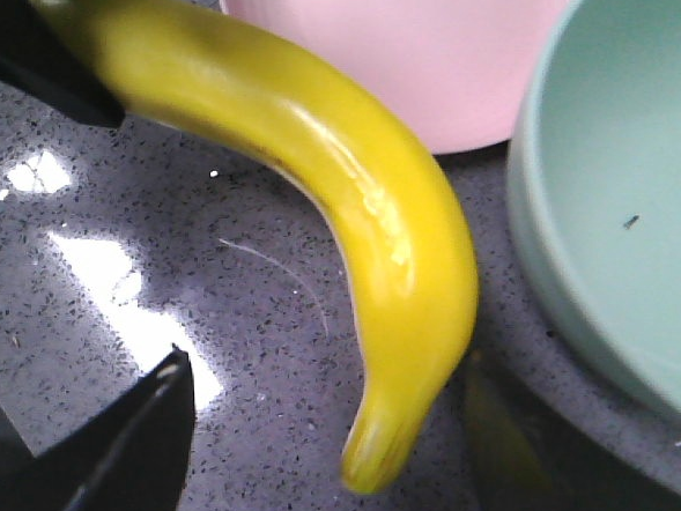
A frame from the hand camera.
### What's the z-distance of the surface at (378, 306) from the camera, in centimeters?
15.0

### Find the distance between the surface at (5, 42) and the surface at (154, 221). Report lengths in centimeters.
13.6

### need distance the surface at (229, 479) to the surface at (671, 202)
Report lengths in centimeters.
24.1

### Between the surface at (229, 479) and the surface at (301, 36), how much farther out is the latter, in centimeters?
4.2

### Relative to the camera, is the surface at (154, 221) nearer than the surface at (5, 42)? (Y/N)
N

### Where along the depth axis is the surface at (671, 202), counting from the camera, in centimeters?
27.6

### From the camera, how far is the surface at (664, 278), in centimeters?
26.8

